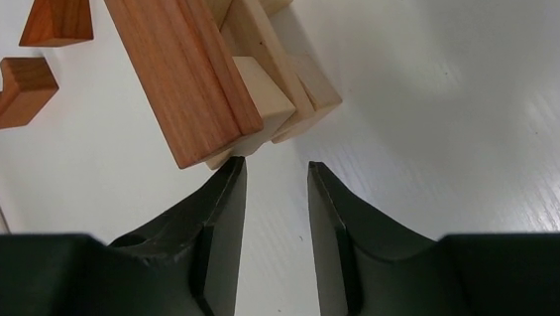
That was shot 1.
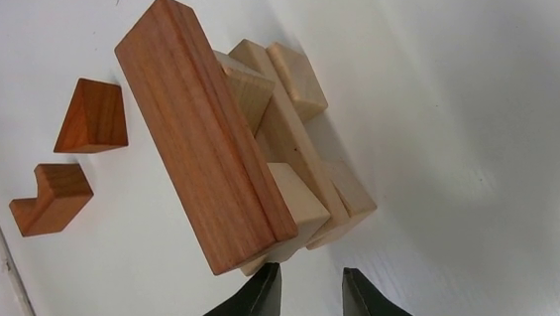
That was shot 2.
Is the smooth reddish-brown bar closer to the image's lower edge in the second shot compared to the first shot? Yes
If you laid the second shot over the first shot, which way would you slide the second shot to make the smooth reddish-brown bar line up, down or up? Up
